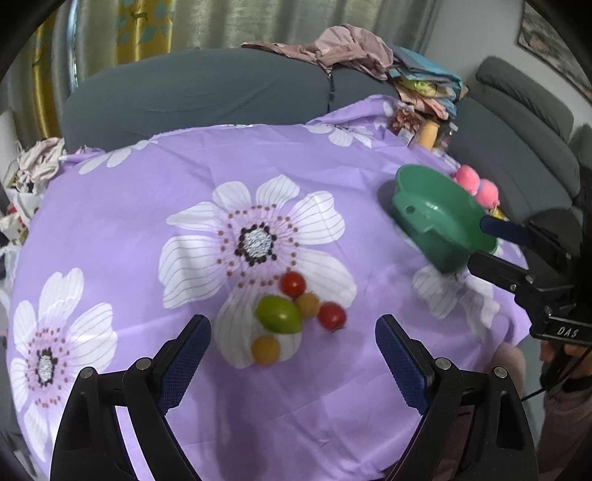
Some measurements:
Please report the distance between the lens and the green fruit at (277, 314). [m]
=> Around 0.192 m.
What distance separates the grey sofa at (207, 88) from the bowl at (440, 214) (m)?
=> It comes to 0.589 m.
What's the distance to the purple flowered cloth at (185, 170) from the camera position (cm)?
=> I'd estimate 31.3 cm.
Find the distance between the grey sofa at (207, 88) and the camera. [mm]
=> About 415 mm from the camera.
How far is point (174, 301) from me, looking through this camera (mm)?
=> The depth is 182 mm.
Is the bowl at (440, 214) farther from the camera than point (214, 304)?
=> yes
